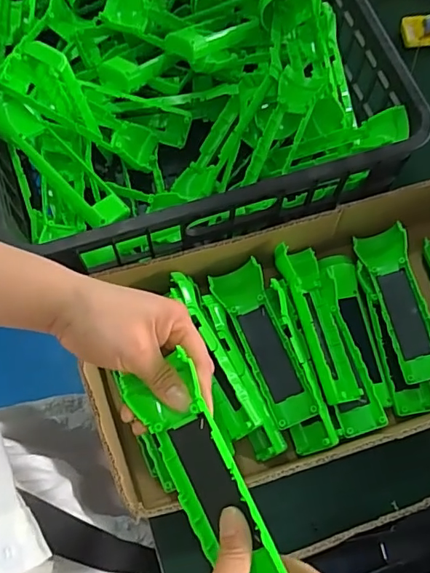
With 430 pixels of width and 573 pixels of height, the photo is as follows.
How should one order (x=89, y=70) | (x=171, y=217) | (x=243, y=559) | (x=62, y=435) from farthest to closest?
(x=89, y=70) → (x=62, y=435) → (x=171, y=217) → (x=243, y=559)

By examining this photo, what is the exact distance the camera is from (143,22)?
0.587 metres

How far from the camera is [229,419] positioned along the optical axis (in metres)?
0.470

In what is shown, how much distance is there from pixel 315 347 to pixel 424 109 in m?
0.249

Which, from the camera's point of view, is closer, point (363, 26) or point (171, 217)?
point (171, 217)

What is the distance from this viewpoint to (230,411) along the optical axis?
0.474 m

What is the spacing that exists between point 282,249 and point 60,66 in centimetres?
25.7

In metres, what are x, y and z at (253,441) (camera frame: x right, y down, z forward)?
(0.037, 0.150, 0.477)

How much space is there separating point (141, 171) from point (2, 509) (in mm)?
420

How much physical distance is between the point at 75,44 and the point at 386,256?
1.404 ft

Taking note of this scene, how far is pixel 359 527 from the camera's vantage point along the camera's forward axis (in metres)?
0.405

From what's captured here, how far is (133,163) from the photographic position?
22.12 inches

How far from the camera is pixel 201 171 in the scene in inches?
22.58

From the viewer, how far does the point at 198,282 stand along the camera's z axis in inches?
20.21

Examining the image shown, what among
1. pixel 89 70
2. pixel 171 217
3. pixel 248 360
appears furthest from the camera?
pixel 89 70

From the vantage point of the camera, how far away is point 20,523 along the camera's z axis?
0.731 feet

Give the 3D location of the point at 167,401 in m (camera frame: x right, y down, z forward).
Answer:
(-0.032, 0.078, 0.336)

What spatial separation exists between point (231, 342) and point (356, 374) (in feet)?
0.417

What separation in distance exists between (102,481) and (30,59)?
0.431 meters

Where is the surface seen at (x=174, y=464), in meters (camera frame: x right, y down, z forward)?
(-0.026, 0.118, 0.328)

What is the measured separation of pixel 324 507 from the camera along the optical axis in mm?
474
